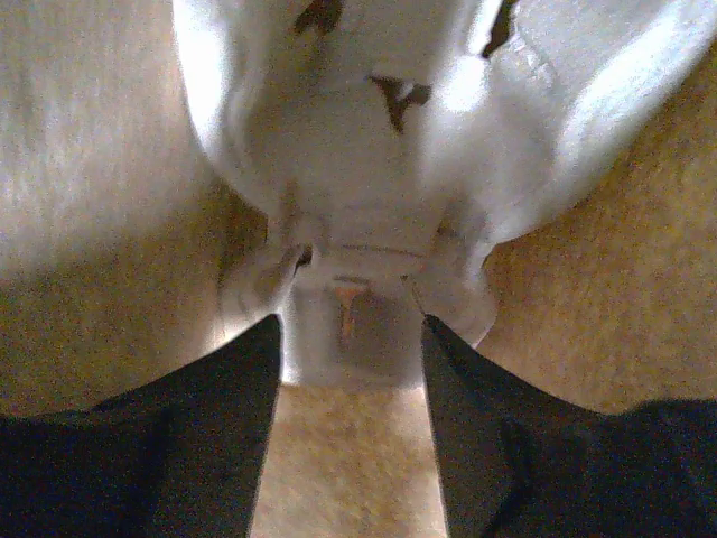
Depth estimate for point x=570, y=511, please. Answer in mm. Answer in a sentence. Point x=570, y=511 appears at a camera distance of 48 mm.
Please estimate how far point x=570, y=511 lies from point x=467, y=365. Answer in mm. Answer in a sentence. From point x=570, y=511 to point x=467, y=365 it is 48 mm.
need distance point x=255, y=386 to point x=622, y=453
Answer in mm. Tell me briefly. Straight-line distance, point x=255, y=386 to point x=622, y=453: 93 mm.
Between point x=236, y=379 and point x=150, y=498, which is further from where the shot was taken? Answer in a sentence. When point x=150, y=498 and point x=236, y=379 are compared by camera distance, the farther is point x=236, y=379.
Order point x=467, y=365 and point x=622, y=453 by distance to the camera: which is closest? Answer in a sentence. Of point x=622, y=453 and point x=467, y=365, the one nearer the lens is point x=622, y=453.
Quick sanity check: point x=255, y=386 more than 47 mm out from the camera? yes
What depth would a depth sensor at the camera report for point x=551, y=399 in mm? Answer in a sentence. The distance from the camera to point x=551, y=399 is 77 mm.
